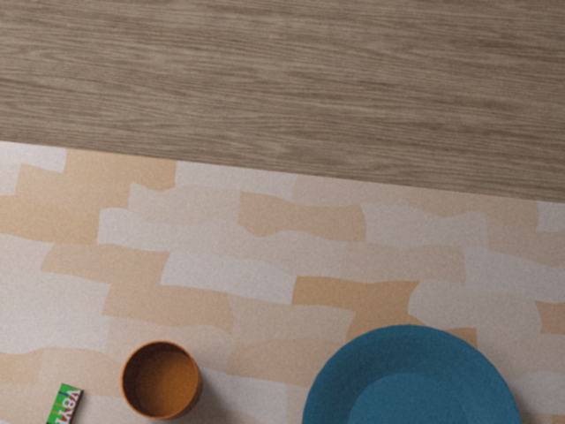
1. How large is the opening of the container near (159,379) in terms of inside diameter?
6.7 centimeters
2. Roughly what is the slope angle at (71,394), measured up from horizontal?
0 deg
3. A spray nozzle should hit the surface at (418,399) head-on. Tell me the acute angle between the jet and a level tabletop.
90 deg
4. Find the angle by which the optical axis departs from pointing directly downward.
18 deg
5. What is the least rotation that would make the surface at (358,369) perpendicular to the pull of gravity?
27 deg
